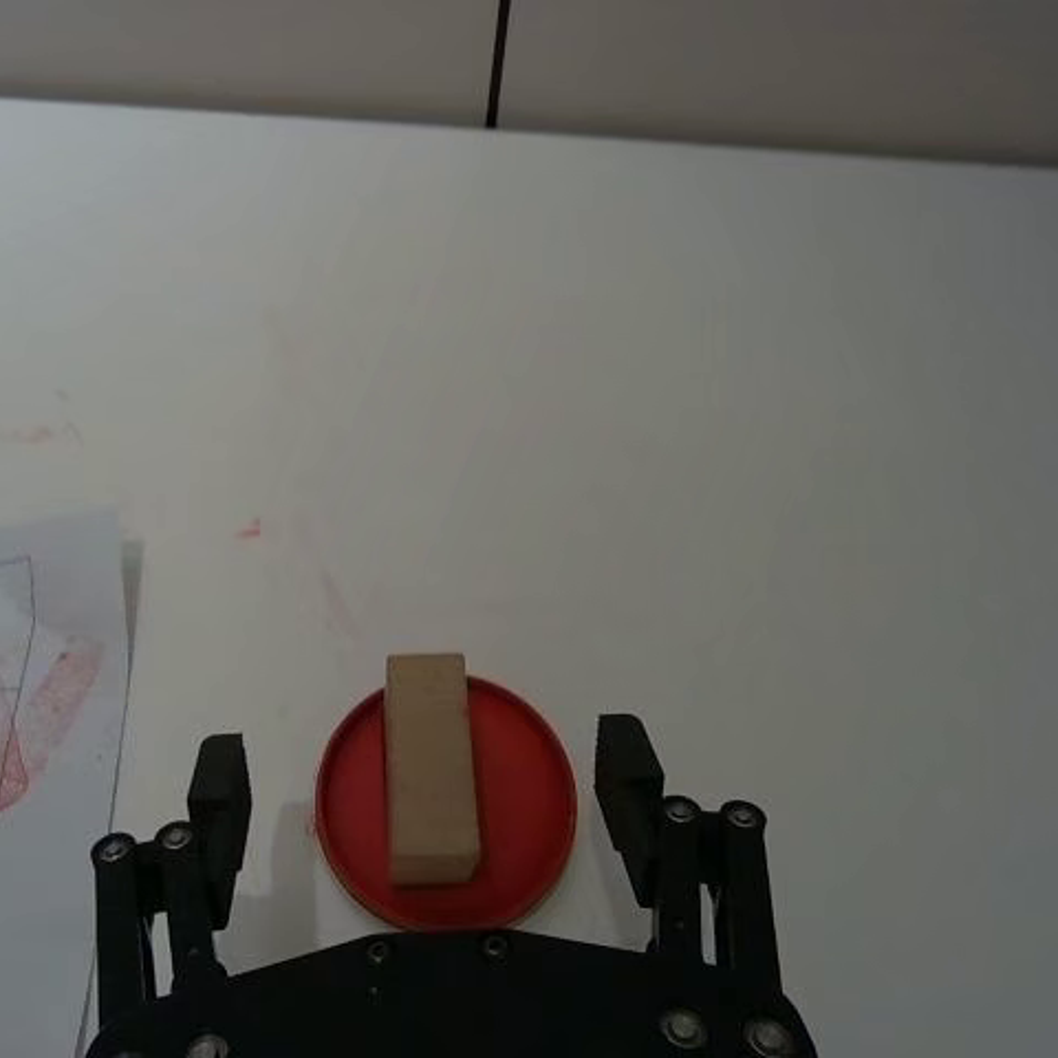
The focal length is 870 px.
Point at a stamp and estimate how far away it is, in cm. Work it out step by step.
Position in the image: (433, 765)
Endpoints: (427, 653), (436, 884)
Size in pixels = sqrt((436 - 427)**2 + (884 - 653)**2) = 231 px
Actual size ~ 5.5 cm
Distance = focal length * actual size / size in pixels = 870 * 5.5 / 231 = 20.7 cm
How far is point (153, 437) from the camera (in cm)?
28.6
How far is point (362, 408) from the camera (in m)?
0.30
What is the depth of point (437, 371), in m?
0.31
